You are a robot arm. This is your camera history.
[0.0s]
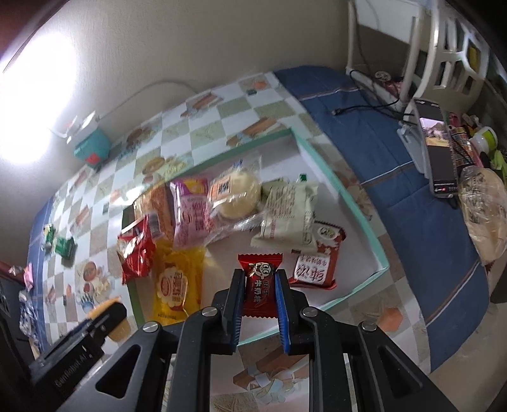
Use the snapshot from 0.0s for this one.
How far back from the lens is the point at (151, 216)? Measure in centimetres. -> 22.3
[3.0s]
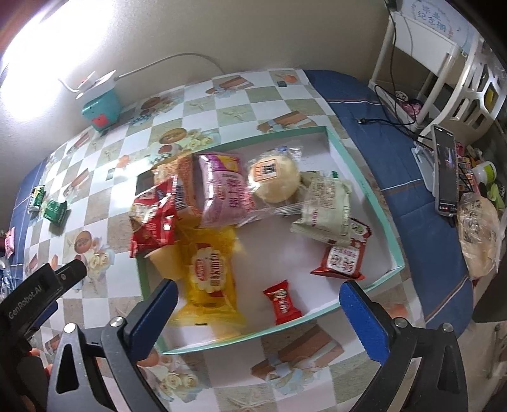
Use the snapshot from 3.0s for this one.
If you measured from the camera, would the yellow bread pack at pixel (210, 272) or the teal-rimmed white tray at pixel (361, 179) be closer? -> yellow bread pack
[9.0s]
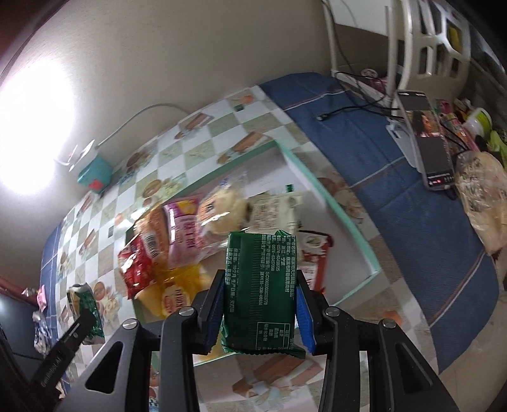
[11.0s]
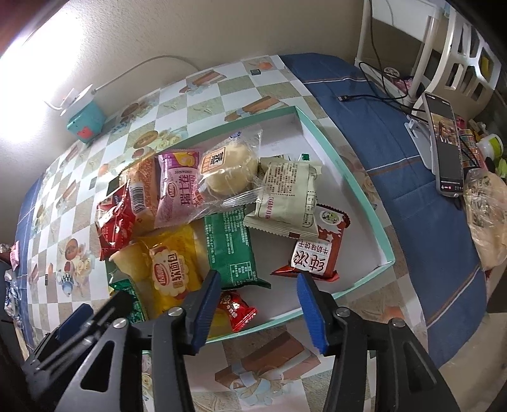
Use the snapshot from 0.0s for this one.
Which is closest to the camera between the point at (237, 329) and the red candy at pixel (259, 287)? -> point at (237, 329)
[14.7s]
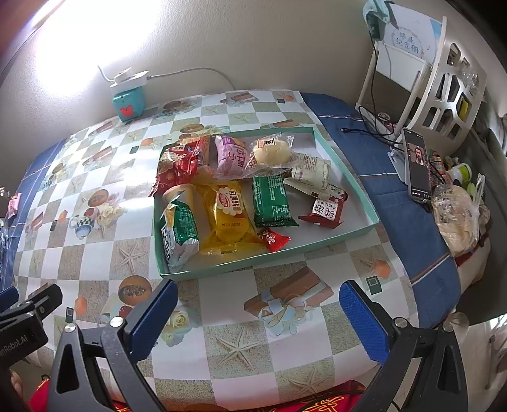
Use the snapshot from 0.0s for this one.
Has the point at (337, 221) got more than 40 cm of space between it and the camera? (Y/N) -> N
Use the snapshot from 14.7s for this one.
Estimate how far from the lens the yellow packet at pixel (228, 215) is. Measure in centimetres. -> 20.9
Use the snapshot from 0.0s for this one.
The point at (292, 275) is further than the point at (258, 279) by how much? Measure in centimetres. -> 9.3
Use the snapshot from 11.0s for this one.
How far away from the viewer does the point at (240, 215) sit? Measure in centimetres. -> 18.0
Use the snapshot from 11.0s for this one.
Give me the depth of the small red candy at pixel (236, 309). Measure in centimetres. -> 15.9
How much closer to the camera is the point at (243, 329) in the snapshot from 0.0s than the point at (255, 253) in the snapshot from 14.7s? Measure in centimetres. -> 3.1
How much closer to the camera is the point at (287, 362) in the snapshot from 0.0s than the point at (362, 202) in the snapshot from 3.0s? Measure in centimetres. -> 6.8
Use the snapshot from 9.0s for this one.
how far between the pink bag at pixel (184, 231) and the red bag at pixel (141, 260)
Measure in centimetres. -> 6.4
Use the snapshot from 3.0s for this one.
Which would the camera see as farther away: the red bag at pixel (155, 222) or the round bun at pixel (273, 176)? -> round bun
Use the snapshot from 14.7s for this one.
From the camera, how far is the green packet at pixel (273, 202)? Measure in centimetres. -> 24.4
